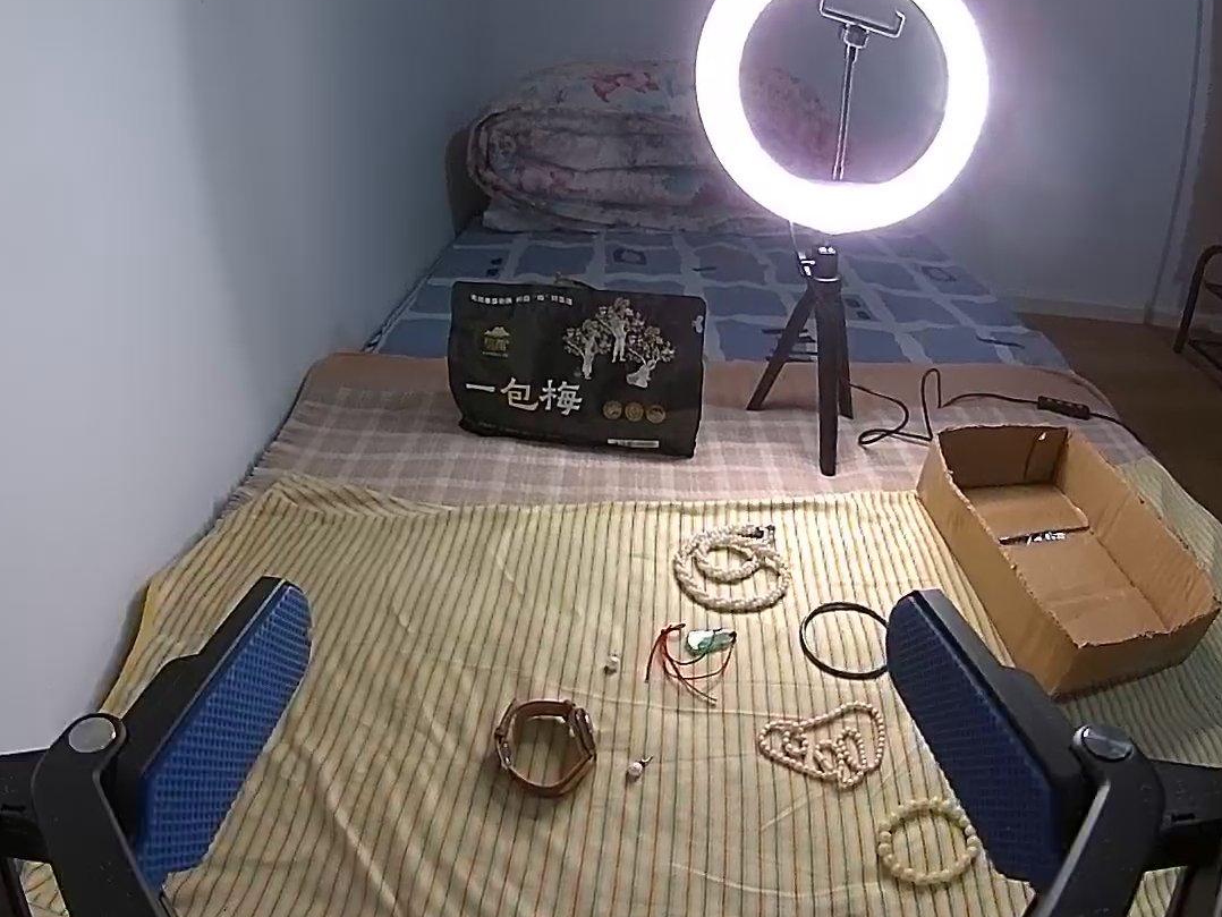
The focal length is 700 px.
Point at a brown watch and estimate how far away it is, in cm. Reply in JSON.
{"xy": [548, 744], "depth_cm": 37.4}
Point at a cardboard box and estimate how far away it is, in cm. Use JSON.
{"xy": [1072, 569], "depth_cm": 46.6}
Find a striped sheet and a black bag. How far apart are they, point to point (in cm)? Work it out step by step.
Striped sheet: at (409, 898), depth ≈ 27.9 cm
Black bag: at (577, 373), depth ≈ 63.7 cm
Gap in the image plane ≈ 28.6 cm
Depth gap = 63.7 − 27.9 = 35.8 cm
Total distance = √(gap in the image plane² + depth gap²) = √(28.6² + 35.8²) = 45.8 cm
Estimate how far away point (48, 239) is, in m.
0.337
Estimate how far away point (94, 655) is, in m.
0.375
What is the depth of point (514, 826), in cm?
32.6
